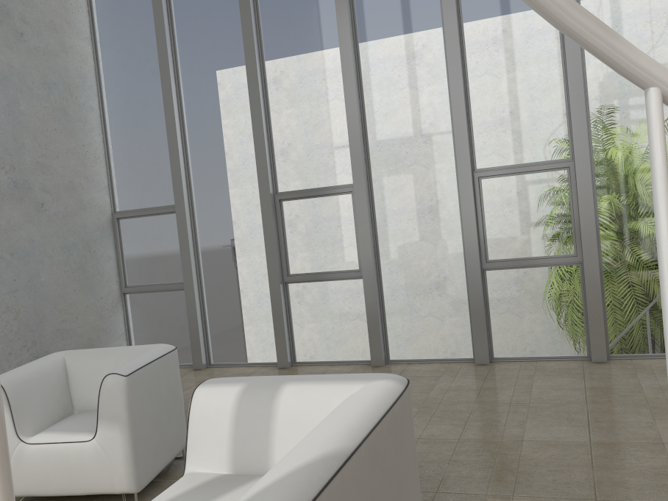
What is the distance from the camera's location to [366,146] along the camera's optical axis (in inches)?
226

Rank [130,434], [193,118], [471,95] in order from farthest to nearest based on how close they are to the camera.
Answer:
1. [193,118]
2. [471,95]
3. [130,434]

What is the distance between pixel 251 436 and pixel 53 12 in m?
5.10

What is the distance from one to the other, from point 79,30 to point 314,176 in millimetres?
2811

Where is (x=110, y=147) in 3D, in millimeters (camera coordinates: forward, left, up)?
(6653, 2276, 1050)

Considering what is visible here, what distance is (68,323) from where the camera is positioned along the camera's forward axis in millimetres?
5991

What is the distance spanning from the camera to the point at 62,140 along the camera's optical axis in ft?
20.0

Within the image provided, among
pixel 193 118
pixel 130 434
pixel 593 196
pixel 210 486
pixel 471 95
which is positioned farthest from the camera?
pixel 193 118

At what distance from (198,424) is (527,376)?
9.93 ft

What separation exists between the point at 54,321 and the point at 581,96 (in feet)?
15.9

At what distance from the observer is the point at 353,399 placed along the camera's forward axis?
2336mm

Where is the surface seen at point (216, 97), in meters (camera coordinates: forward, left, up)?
(6.20, 1.12, 1.46)

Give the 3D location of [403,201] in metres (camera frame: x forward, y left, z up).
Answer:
(5.68, -0.61, 0.43)

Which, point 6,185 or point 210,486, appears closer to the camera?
point 210,486

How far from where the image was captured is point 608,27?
64 cm

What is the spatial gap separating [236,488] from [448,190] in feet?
11.9

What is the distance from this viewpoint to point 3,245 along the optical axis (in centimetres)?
537

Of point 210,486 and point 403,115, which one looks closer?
point 210,486

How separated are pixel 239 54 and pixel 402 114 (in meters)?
1.69

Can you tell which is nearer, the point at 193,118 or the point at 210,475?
the point at 210,475

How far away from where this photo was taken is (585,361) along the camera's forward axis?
521cm

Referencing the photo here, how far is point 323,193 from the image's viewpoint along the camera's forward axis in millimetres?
5886

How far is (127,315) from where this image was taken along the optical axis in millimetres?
6754
